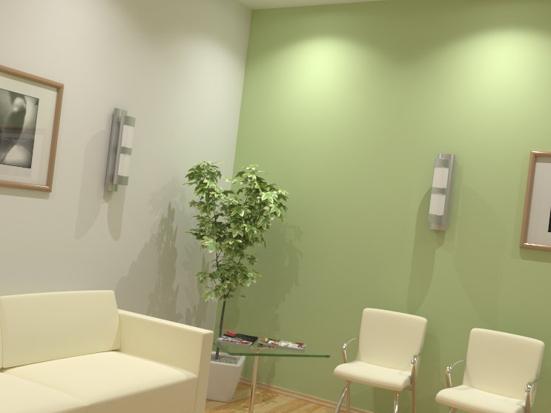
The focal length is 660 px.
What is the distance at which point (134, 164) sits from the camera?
15.9 feet

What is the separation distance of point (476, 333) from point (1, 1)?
376 centimetres

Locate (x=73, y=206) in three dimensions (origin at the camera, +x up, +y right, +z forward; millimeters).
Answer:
(0, -1353, 4354)

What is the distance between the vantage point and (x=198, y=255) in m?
5.66

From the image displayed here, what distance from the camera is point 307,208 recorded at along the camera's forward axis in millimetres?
5610

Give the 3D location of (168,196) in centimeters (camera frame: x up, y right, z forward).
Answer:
(8, -85, 523)

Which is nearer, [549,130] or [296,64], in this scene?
[549,130]

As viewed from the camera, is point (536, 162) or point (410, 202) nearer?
point (536, 162)

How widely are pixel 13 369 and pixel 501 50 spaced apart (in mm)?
3962

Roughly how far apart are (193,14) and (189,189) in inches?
55.6

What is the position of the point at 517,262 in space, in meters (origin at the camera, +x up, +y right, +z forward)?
(-0.40, 1.74, 4.77)

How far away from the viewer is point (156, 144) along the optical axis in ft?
16.5

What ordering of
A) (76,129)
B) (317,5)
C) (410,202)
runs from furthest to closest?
1. (317,5)
2. (410,202)
3. (76,129)

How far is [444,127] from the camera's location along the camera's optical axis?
509 cm

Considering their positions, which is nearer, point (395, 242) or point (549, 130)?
point (549, 130)

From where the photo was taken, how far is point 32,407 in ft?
9.62

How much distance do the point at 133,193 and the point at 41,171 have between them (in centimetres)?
87

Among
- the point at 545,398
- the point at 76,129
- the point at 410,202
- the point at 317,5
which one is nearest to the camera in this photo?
the point at 76,129

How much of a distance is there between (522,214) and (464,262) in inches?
21.1

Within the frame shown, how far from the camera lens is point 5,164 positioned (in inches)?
152

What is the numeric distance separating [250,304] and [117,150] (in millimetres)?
1991

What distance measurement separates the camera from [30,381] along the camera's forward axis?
3381 mm

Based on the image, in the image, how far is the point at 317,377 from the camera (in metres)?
5.46
